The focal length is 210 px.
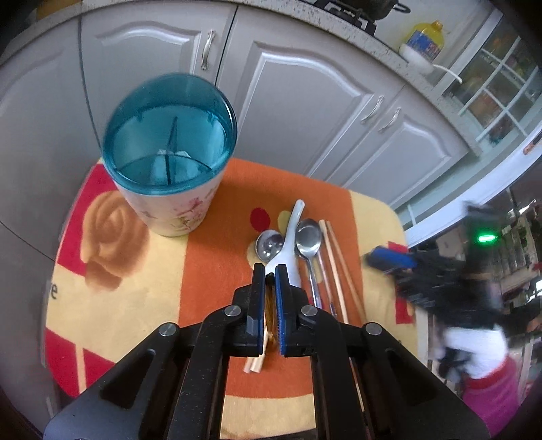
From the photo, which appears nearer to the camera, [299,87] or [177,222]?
[177,222]

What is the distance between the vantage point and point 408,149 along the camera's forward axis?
22.06 inches

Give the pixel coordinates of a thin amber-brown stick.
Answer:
(270, 311)

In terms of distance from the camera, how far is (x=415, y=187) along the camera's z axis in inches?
28.70

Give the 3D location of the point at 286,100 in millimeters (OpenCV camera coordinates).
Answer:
(48, -313, 475)

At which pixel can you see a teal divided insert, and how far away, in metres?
[194, 135], 0.193 metres

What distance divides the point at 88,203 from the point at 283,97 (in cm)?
48.3

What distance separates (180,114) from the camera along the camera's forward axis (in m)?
0.18

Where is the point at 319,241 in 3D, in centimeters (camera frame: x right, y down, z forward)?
(7.0, 2.7, 27.8)

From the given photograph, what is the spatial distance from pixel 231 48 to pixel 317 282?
50.2 cm

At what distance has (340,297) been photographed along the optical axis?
10.45 inches

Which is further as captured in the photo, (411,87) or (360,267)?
(411,87)

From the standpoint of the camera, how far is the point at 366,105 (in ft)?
1.49

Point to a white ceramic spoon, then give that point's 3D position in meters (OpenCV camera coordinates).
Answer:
(291,230), at (0.031, 0.012, 0.274)

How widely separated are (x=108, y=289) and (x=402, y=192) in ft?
3.26

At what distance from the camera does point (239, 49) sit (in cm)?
35.0

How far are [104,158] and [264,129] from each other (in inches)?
19.98

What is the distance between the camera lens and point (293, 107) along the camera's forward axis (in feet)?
1.61

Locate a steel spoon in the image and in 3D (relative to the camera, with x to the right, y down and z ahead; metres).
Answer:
(308, 237), at (0.054, 0.021, 0.274)

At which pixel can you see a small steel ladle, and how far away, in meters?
[269, 245], 0.248 meters

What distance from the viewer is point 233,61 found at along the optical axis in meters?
0.38

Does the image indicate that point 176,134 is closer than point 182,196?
No
